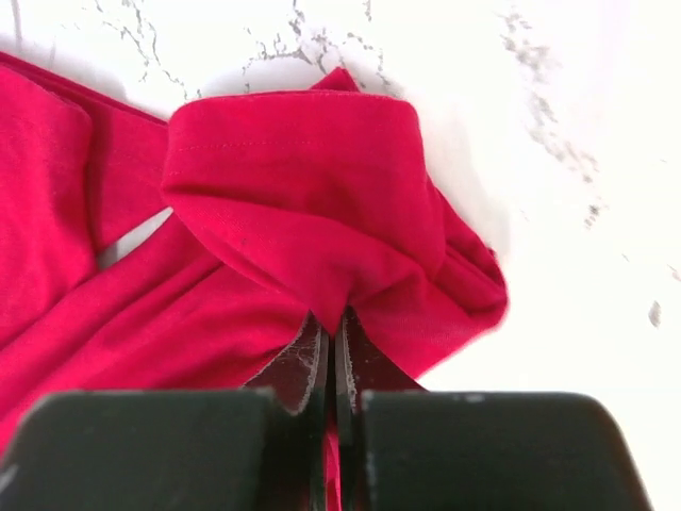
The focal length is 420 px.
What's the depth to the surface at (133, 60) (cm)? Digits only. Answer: 14
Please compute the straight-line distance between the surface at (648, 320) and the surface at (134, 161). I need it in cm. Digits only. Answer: 21
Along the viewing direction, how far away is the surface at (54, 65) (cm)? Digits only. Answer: 14
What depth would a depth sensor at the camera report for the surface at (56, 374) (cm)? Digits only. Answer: 16
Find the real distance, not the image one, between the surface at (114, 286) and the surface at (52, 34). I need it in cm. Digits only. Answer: 9
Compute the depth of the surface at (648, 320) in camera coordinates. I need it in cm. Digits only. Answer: 17
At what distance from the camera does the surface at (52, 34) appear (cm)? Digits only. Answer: 14
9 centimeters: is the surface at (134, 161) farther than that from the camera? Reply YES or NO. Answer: YES
